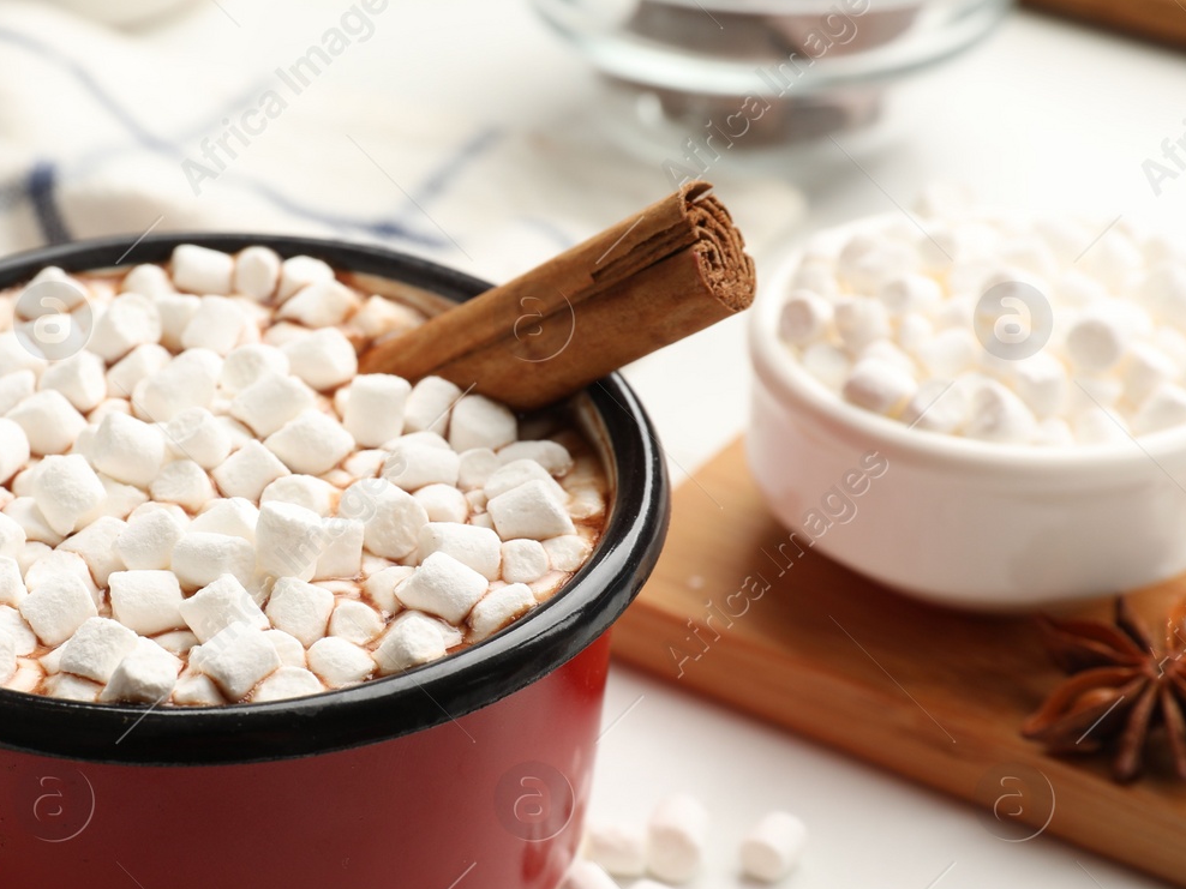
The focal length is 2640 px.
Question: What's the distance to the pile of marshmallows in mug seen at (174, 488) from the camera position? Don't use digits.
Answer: Twenty-eight centimetres

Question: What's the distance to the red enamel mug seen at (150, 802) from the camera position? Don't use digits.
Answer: Twenty-five centimetres

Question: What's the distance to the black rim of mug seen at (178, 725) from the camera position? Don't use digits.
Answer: Twenty-four centimetres

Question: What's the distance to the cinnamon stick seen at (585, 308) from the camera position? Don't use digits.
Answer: Twenty-eight centimetres

